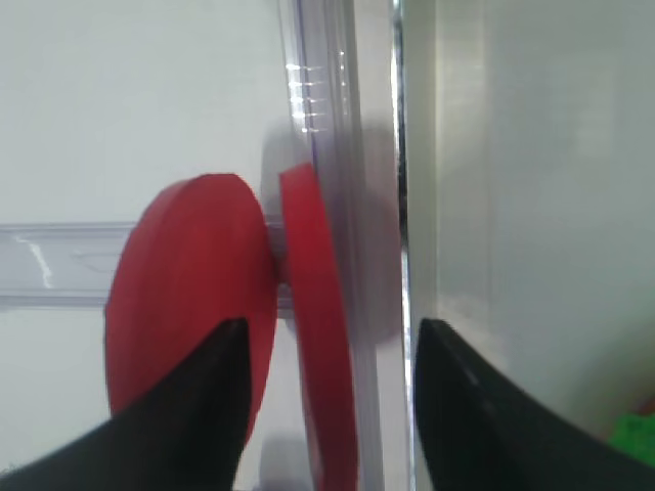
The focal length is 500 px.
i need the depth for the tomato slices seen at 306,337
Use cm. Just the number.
9.8

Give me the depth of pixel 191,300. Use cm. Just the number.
11.4

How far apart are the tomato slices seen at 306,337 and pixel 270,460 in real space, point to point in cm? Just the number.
13.9

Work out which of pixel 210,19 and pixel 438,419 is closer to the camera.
pixel 438,419

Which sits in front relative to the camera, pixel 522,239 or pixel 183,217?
pixel 183,217

